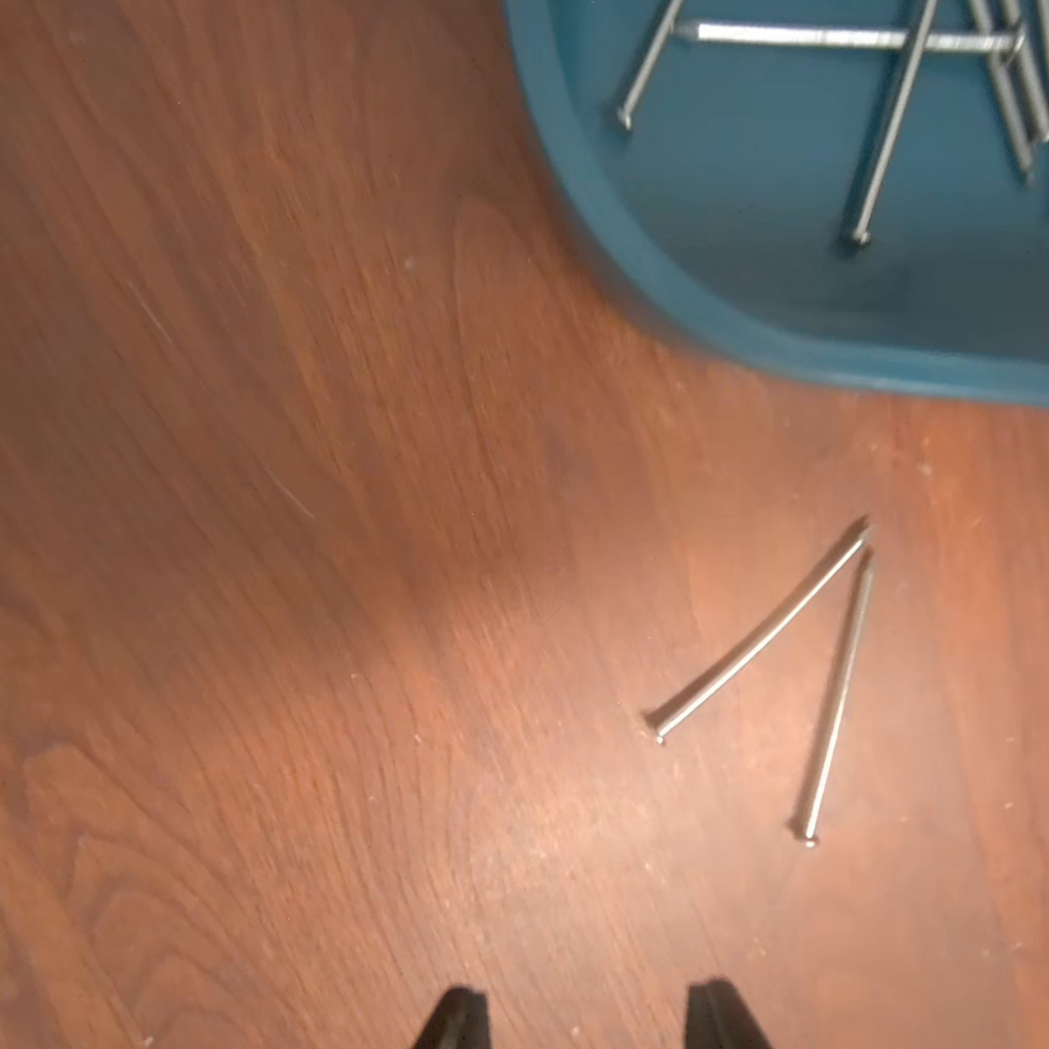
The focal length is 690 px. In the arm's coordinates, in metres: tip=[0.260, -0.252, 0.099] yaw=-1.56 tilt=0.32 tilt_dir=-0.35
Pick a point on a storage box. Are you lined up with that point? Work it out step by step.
Storage box: pixel (699, 307)
Spot straight below the gripper: (562, 751)
Offset right in the picture ≈ 0.016 m
Offset up in the picture ≈ 0.087 m
Picture right, in the arm's axes = (cos(yaw), sin(yaw)) = (cos(-1.56), sin(-1.56)) = (0.011, -1.000)
Picture up, in the arm's axes = (-sin(yaw), cos(yaw)) = (1.000, 0.011)
Move = offset right · picture right + offset up · picture up = 0.016 · (0.011, -1.000) + 0.087 · (1.000, 0.011) = (0.087, -0.015) m
Target = tip + move = (0.260, -0.252) + (0.087, -0.015) = (0.347, -0.267) m
Distance to move = √(0.087² + (-0.015)²) = 0.088 m
Lined up (within 0.02 m)? 0.088 ≥ 0.02, so no
